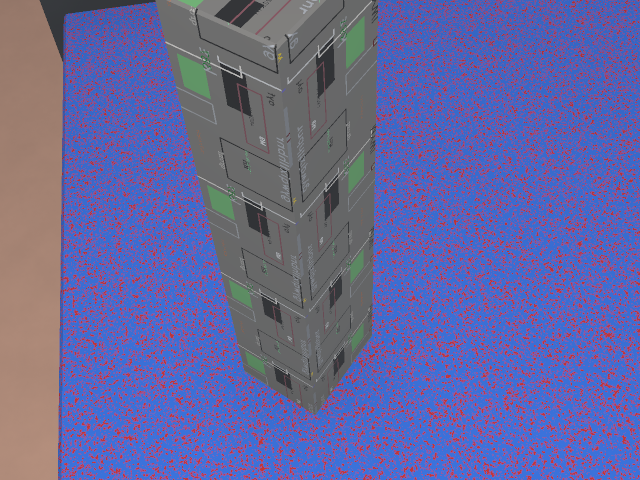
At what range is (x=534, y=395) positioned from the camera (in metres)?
0.37

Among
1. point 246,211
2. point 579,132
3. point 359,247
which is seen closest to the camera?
point 246,211

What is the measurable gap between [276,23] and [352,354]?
195 millimetres

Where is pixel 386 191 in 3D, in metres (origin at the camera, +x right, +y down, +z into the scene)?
(0.033, -0.024, 0.431)

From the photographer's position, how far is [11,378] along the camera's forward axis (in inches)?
44.69

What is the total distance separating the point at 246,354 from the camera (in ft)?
1.18

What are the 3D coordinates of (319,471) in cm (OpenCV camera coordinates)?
(0.0, 9.2, 35.1)

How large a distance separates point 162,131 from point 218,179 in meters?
0.21

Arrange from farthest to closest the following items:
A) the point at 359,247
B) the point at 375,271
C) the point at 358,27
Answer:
the point at 375,271 > the point at 359,247 > the point at 358,27

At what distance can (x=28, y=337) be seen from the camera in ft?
3.84

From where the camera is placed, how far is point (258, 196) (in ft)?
0.84

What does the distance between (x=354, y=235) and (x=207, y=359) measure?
0.368 feet

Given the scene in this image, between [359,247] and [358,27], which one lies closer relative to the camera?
[358,27]

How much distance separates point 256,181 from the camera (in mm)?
250

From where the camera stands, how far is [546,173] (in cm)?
43.4

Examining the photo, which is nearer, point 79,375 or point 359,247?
point 359,247

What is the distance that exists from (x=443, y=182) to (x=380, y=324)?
0.283 feet

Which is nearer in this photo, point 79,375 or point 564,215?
point 79,375

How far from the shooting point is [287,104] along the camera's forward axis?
8.51 inches

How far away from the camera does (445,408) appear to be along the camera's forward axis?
1.195 ft

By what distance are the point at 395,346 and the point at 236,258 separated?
11.2 cm

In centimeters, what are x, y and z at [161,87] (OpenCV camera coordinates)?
(-8.6, -8.3, 47.8)

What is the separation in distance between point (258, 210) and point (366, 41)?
59mm
